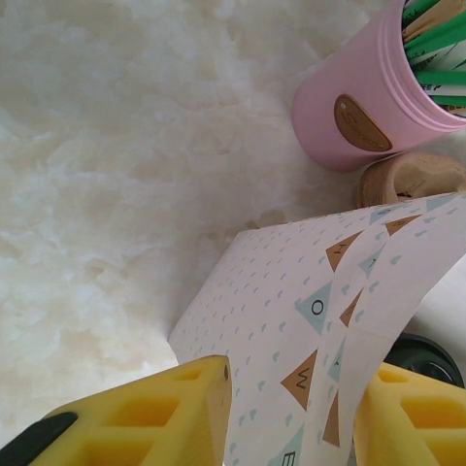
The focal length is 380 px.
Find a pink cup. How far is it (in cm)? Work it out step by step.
Pixel: (362, 111)
Endpoints: (339, 50), (399, 150)
Size in pixels = sqrt((399 - 339)^2 + (150 - 50)^2) = 117 px
True size ≈ 9.1 cm
Distance from the camera = focal length * true size / size in pixels = 380 * 9.1 / 117 = 29.6 cm
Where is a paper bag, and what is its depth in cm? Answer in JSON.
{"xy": [306, 303], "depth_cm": 13.2}
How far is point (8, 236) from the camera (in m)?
0.27
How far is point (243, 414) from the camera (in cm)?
12.6
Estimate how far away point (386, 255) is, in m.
0.11
